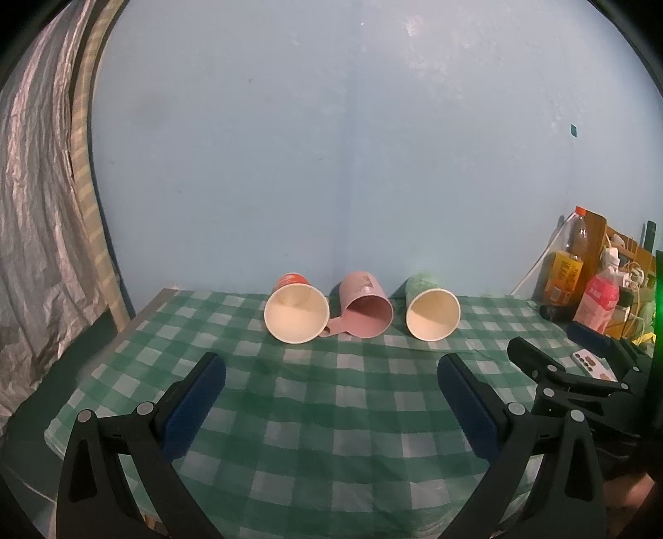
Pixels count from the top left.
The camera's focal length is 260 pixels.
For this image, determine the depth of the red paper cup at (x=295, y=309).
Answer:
37.6 centimetres.
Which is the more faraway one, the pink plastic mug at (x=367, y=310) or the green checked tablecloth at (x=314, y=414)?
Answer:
The pink plastic mug.
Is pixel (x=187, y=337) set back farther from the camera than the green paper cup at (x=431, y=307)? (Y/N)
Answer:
N.
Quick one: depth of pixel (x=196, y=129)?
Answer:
33.9 centimetres.
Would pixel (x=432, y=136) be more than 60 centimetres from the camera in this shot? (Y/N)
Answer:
N.
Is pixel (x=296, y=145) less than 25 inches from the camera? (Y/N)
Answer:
Y.
